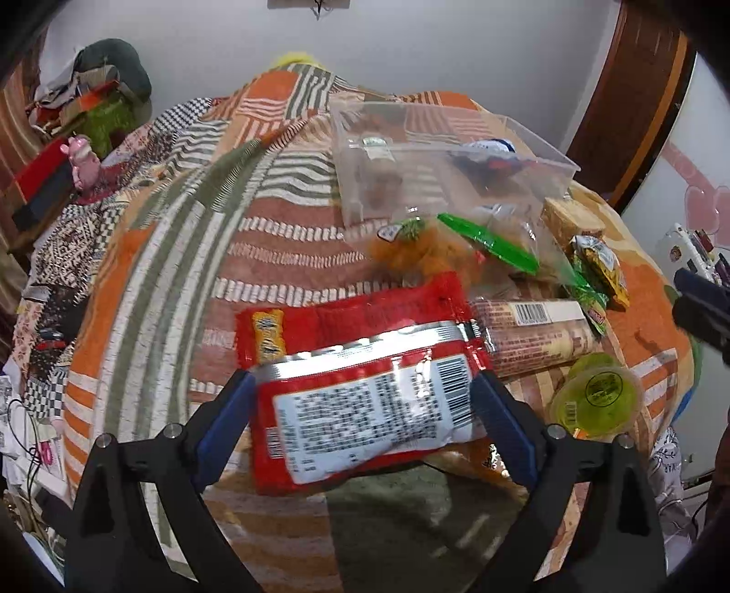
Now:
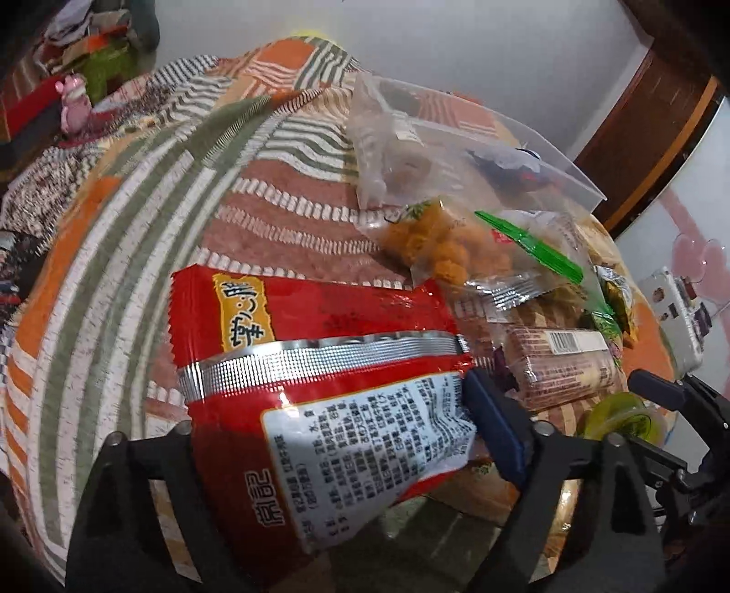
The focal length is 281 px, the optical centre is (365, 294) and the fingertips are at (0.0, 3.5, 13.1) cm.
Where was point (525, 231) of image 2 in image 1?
[484, 228]
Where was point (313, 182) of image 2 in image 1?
[305, 210]
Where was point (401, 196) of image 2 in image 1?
[379, 208]
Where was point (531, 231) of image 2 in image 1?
[490, 227]
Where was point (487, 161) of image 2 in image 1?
[462, 157]
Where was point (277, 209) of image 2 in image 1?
[277, 238]
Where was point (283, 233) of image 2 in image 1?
[283, 256]
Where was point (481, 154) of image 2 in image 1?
[455, 152]
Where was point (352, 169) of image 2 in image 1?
[337, 192]
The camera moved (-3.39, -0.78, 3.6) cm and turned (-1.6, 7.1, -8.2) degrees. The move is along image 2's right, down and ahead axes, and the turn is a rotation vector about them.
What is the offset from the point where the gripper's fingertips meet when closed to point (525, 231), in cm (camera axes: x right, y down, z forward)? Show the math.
Same point in image 1: (484, 228)
Lens distortion: too large to triangulate
Depth: about 14.1 cm
Right of the camera: about 9.2 cm
Down from the camera: about -3.6 cm
From the fingertips = (right, down, depth) - fingertips = (9.2, -3.6, 14.1) - (0.0, 3.5, 13.1) = (9.2, -7.1, 1.0) cm
If I closed now, would that point be between the fingertips? no
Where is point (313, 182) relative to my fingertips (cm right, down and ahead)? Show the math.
Same point in image 1: (305, 210)
Lens distortion: small
With the camera's turn undone = (305, 210) rotated by (1.6, -7.1, 8.2) degrees = (281, 188)
Shift in x = 281 - 313 = -32 px
Pixels from centre = 281 - 365 = -84 px
Depth = (focal length * move right - pixels from centre * move ahead) / shift = (281 * (-3.39) - (-84) * 3.6) / (-32) = (-952.59 - (-302.4)) / (-32) = -650.19 / (-32) = 20.3 cm
Right of the camera: about -4.1 cm
Down from the camera: about -8.7 cm
From the fingertips = (right, down, depth) - fingertips = (-4.1, -8.7, 20.3) - (0.0, 3.5, 13.1) = (-4.1, -12.2, 7.2) cm
If I closed now, would that point be between the fingertips? no
